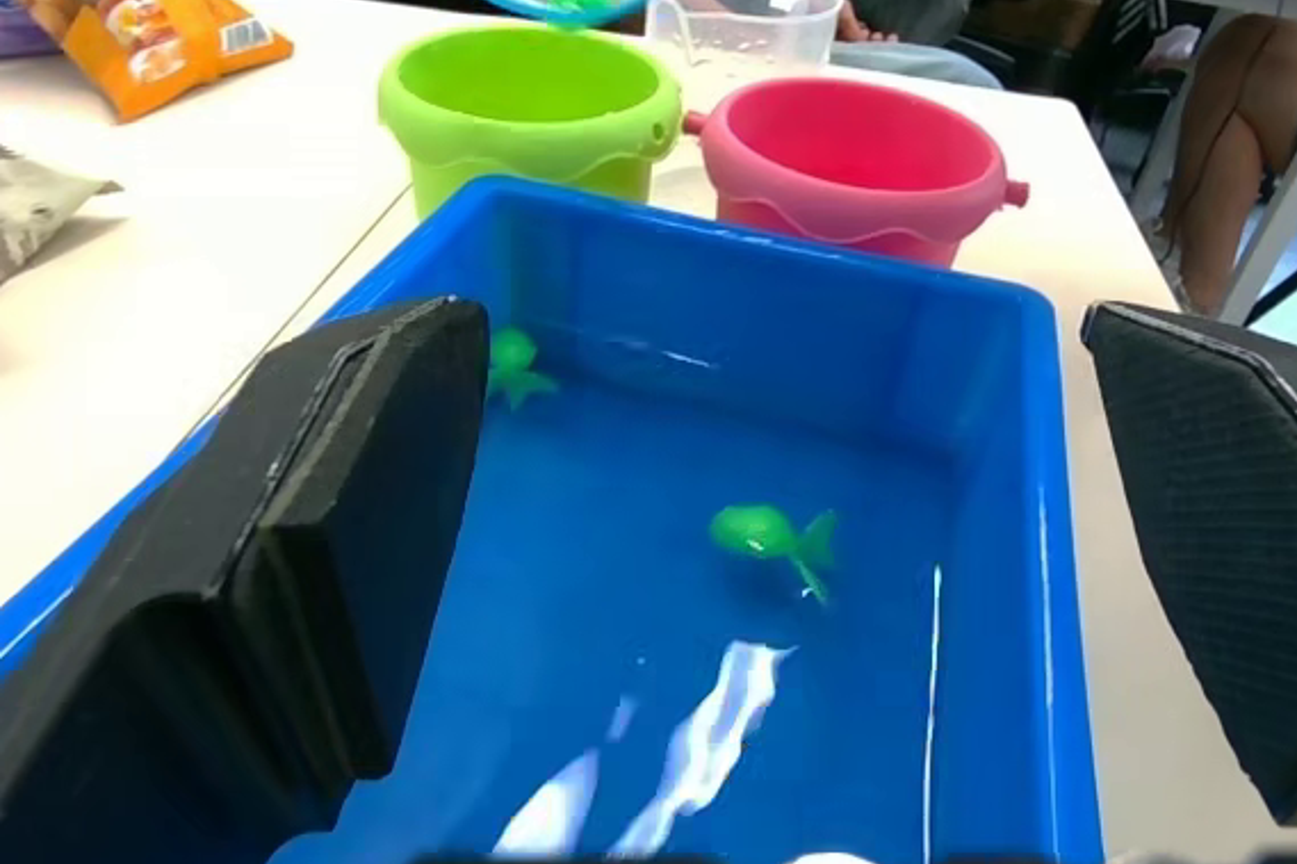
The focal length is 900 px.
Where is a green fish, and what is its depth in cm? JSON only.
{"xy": [757, 527], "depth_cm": 25.6}
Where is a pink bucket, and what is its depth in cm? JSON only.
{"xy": [862, 167], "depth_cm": 38.8}
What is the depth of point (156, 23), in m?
0.49
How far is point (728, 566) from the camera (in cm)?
25.2
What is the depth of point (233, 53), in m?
0.54
